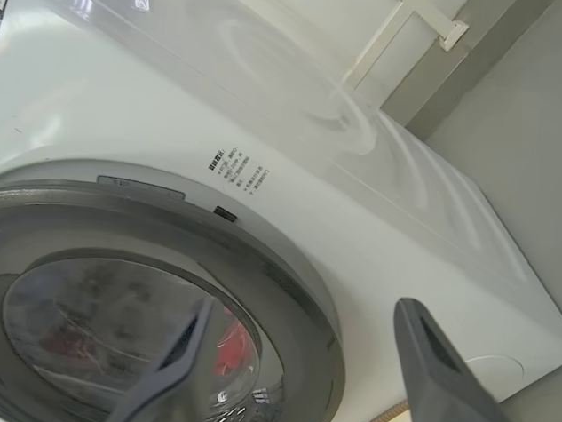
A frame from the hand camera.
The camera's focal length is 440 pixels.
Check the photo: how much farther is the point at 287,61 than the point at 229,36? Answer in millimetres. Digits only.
82

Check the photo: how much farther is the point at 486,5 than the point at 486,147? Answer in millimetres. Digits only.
134

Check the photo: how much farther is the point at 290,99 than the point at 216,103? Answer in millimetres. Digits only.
118

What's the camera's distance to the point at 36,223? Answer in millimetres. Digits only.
371

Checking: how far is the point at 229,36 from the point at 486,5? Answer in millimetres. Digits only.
800

